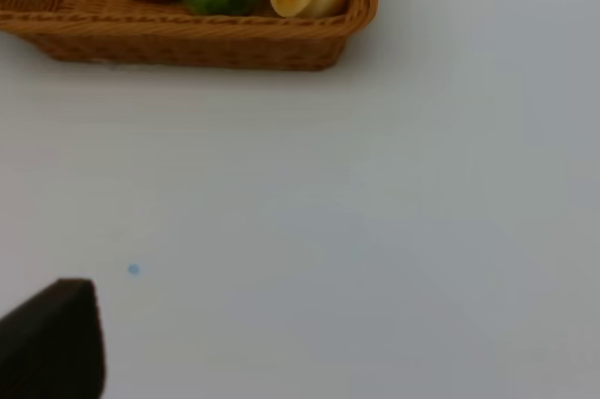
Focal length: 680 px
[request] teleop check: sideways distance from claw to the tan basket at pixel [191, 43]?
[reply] Left by 11.9 cm.
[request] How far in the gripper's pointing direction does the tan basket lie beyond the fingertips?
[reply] 39.2 cm.
